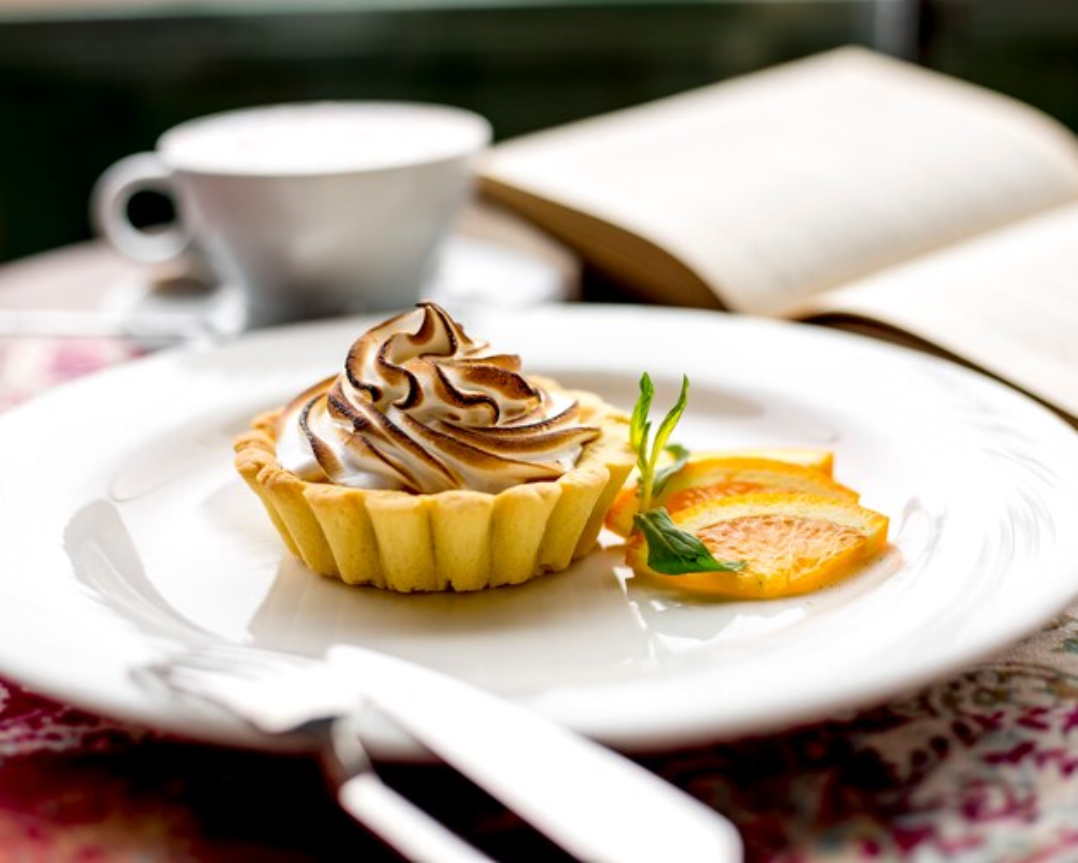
* **physical length of the mint sprig:** 4.3 cm
* **physical length of the candied citrus slice at 774,543:** 5.5 cm
* **physical length of the swirled meringue peak:** 7.0 cm
